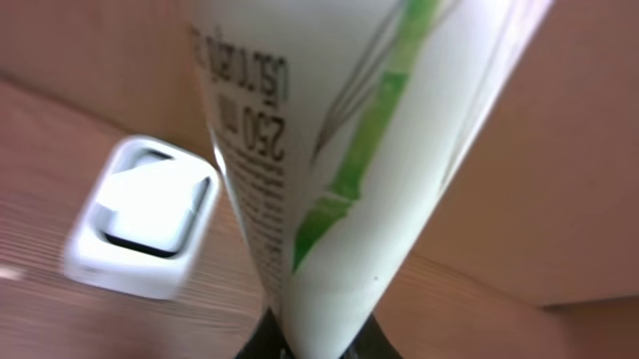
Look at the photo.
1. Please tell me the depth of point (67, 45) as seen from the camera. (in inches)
About 12.0 inches
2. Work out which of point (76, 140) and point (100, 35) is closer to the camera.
Point (100, 35)
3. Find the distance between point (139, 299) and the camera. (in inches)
About 12.6 inches
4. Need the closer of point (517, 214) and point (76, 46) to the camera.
Point (76, 46)
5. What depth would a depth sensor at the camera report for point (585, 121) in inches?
About 11.0 inches
